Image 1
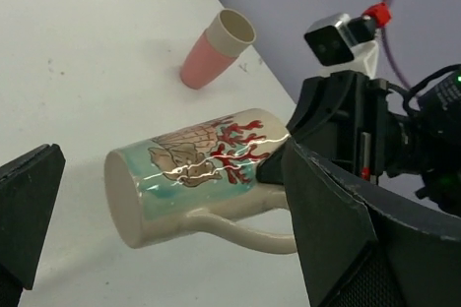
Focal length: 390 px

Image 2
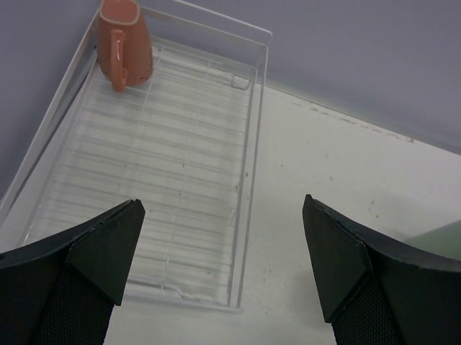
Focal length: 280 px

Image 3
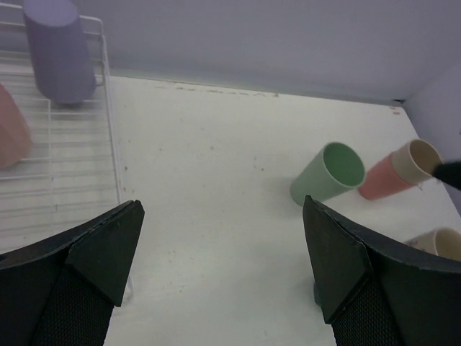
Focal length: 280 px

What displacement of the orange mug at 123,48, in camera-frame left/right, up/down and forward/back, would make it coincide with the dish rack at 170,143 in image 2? 4 centimetres right, then 12 centimetres down, then 9 centimetres forward
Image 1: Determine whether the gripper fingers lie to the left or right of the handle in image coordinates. left
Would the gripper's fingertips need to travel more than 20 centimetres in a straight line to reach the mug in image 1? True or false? false
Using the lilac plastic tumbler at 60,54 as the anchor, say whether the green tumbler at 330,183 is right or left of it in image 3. right
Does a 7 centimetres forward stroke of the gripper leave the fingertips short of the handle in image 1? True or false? false
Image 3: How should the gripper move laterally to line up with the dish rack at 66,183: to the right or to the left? left
